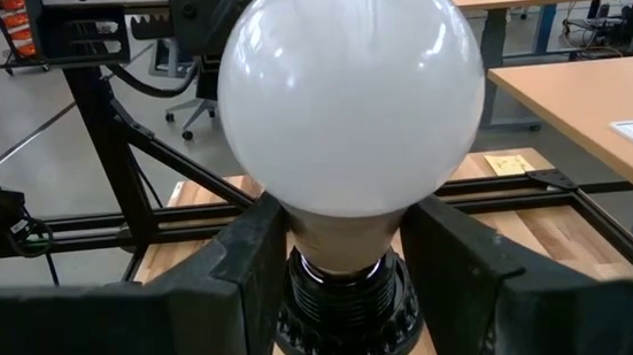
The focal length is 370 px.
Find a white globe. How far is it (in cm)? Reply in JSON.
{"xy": [352, 77], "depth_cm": 6.8}
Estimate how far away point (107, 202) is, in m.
1.840
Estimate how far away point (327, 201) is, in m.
0.076
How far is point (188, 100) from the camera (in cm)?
269.5
